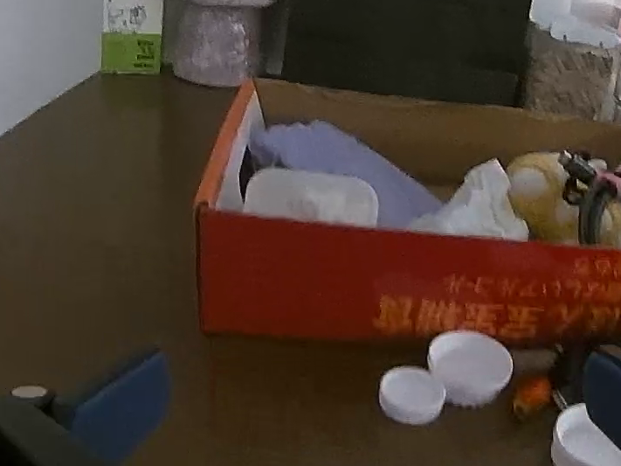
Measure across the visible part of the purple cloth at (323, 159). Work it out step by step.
Real span: about 12.4 cm
Endpoints: (266, 129), (428, 214)
Span in pixels = sqrt((428 - 266)^2 + (214 - 129)^2) = 183 px
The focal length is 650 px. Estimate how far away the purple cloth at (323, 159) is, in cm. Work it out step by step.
Distance = focal length * real span / span in pixels = 650 * 12.4 / 183 = 44.0 cm
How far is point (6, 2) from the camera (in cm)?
77.7
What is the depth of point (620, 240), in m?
0.403
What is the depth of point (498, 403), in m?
0.298
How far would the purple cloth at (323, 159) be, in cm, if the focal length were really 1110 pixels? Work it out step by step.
Distance = focal length * real span / span in pixels = 1110 * 12.4 / 183 = 75.2 cm
